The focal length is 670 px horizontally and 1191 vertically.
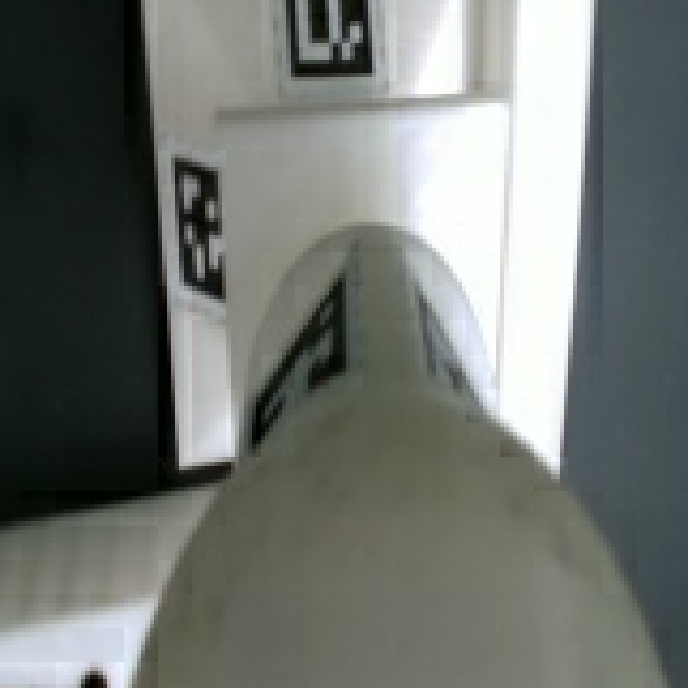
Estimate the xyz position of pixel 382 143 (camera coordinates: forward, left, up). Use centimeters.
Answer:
(12.7, -0.7, 2.1)

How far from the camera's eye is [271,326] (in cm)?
10.9

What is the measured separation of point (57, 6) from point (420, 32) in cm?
8.8

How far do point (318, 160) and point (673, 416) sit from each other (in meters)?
0.165

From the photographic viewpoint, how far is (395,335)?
0.246 ft

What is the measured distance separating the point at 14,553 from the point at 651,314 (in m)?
0.198

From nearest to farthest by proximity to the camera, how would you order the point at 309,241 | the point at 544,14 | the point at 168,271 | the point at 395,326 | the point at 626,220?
the point at 395,326, the point at 309,241, the point at 544,14, the point at 168,271, the point at 626,220

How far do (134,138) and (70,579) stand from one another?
0.221 feet

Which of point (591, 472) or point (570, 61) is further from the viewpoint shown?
point (591, 472)

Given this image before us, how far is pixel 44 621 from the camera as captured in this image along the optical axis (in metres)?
0.174

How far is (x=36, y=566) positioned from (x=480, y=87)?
0.451 ft

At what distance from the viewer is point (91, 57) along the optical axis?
17.2 centimetres

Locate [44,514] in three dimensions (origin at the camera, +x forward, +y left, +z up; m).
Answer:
(0.199, 0.086, -0.028)

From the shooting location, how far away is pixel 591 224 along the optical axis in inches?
8.22

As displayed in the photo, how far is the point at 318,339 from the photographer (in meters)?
0.085

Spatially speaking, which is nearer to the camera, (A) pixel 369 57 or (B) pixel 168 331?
(A) pixel 369 57

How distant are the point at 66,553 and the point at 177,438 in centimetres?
3.4

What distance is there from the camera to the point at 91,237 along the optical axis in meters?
0.182

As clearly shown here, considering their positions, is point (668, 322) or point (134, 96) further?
point (668, 322)

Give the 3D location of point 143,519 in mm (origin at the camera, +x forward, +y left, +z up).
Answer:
(194, 57, -28)

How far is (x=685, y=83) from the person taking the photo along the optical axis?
0.204 meters

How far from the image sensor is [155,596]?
0.587 ft

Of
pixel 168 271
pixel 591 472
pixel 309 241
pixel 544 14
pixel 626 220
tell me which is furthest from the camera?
pixel 591 472
